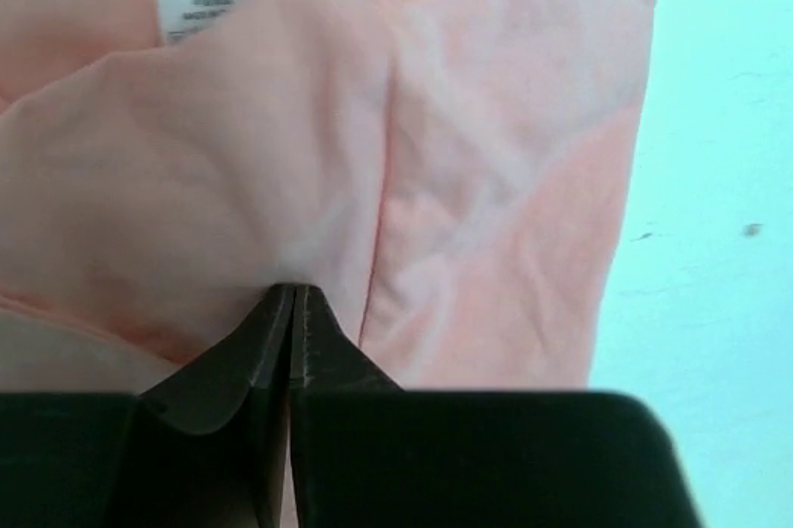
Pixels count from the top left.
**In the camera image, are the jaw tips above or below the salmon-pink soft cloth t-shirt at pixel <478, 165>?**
below

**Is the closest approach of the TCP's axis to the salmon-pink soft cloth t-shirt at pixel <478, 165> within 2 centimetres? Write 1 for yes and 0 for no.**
0

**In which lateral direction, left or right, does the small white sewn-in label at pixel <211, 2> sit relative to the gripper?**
left

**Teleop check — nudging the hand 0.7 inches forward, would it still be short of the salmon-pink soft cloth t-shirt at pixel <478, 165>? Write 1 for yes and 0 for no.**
1

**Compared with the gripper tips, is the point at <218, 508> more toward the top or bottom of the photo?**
bottom

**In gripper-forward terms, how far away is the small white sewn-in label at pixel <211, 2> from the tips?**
3.5 centimetres

